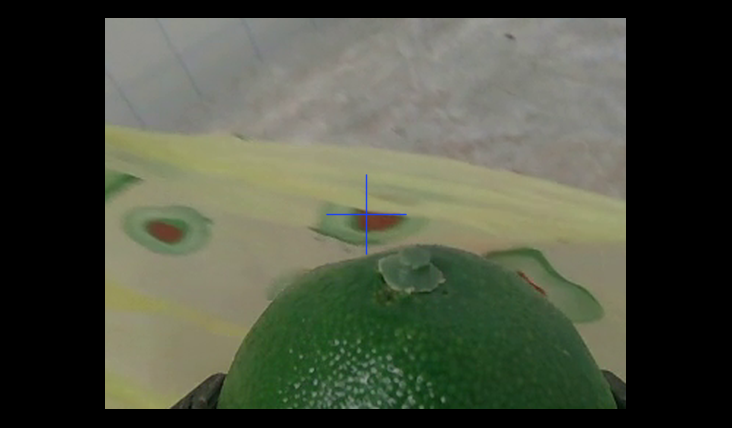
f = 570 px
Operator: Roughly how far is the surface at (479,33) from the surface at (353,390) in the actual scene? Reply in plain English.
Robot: The Euclidean distance from the surface at (479,33) to the surface at (353,390) measures 55 centimetres.
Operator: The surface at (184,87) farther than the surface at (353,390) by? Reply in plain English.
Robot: Relative to the surface at (353,390), the surface at (184,87) is further back by 57 centimetres.
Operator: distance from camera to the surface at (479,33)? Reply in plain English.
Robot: The camera depth at the surface at (479,33) is 56 centimetres.
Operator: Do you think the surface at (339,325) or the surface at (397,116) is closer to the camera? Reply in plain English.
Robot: Between the surface at (339,325) and the surface at (397,116), the one more in the foreground is the surface at (339,325).
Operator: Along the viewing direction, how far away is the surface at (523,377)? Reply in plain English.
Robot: Along the camera's viewing axis, the surface at (523,377) is 7 centimetres out.
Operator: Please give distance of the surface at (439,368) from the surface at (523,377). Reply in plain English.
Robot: The real-world distance between the surface at (439,368) and the surface at (523,377) is approximately 1 centimetre.
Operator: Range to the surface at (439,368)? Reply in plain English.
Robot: In camera coordinates, the surface at (439,368) has a depth of 7 centimetres.
